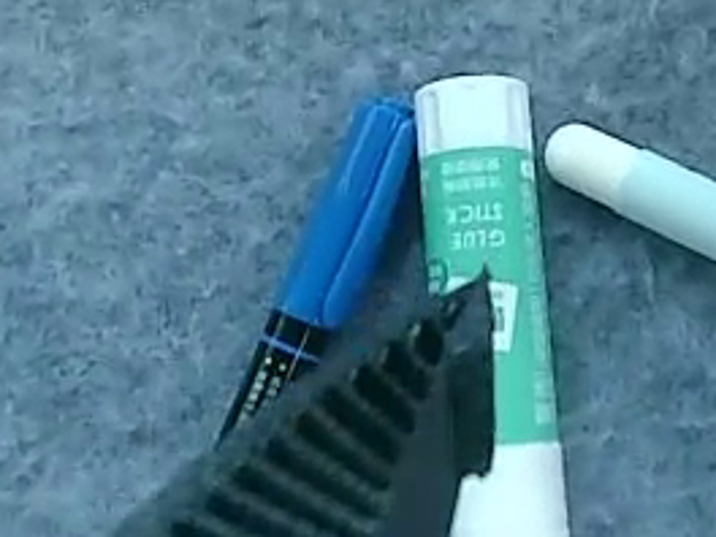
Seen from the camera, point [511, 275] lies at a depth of 0.20 meters.
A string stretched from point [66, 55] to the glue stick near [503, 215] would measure 0.09 meters.
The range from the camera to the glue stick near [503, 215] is 0.20 meters.
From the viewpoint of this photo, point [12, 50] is 0.23 meters away.
